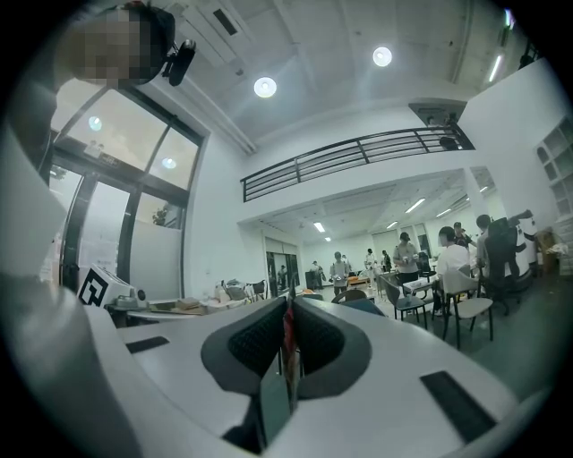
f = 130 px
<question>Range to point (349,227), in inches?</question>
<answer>233.1 inches</answer>
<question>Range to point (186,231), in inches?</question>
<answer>89.6 inches</answer>
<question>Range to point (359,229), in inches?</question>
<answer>246.1 inches</answer>
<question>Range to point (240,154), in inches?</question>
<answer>159.9 inches</answer>
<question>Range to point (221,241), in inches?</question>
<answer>112.8 inches</answer>
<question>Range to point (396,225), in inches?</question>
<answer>229.7 inches</answer>
